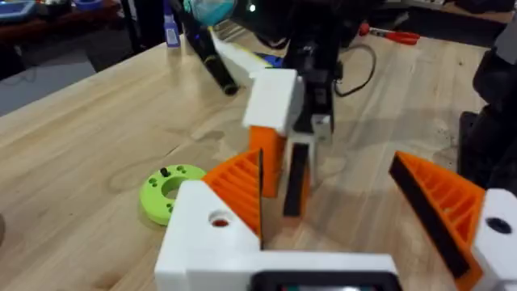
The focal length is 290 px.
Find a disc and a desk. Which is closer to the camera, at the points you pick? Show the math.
Disc: at (168, 191), depth ≈ 38.0 cm
Desk: at (96, 138), depth ≈ 47.2 cm
Comparison: 38.0 < 47.2
Closer to the camera: disc
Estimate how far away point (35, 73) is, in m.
1.389
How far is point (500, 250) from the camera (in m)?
0.097
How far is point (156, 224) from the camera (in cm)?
34.9
